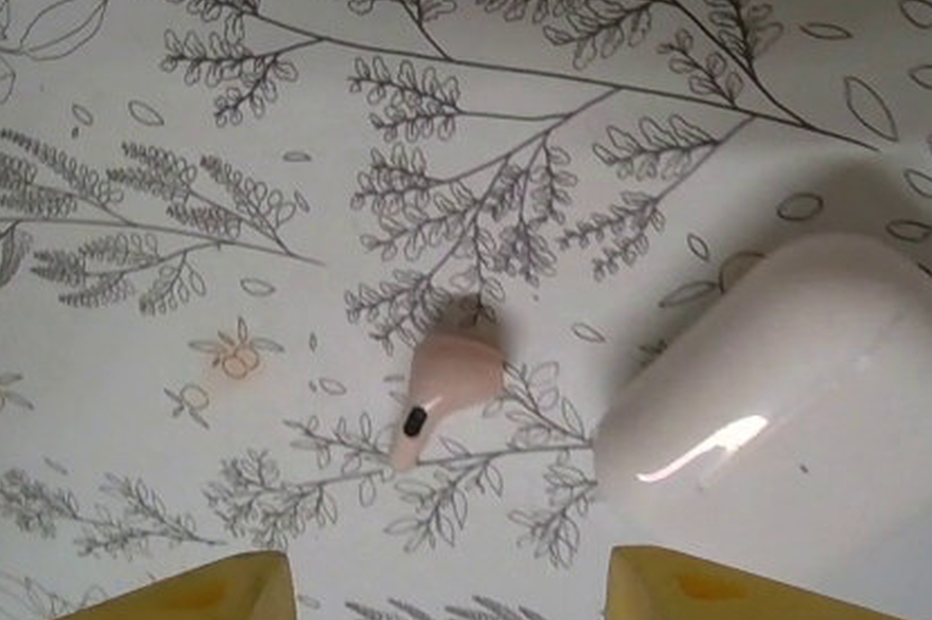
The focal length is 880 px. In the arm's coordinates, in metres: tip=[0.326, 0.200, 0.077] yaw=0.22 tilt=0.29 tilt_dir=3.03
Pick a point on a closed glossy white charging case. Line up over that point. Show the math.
Closed glossy white charging case: pixel (809, 400)
Where the gripper would land: (546, 335)
Offset right in the picture ~ 0.041 m
Offset up in the picture ~ 0.003 m
Picture right, in the arm's axes = (cos(yaw), sin(yaw)) = (cos(0.22), sin(0.22)) = (0.976, 0.218)
Picture up, in the arm's axes = (-sin(yaw), cos(yaw)) = (-0.218, 0.976)
Move = offset right * picture right + offset up * picture up = 0.041 * (0.976, 0.218) + 0.003 * (-0.218, 0.976) = (0.039, 0.012) m
New position = tip + move = (0.326, 0.200) + (0.039, 0.012) = (0.365, 0.212) m
Distance to move = sqrt(0.039**2 + 0.012**2) = 0.041 m
Lined up before moving (within 0.02 m)? 0.041 >= 0.02, so no
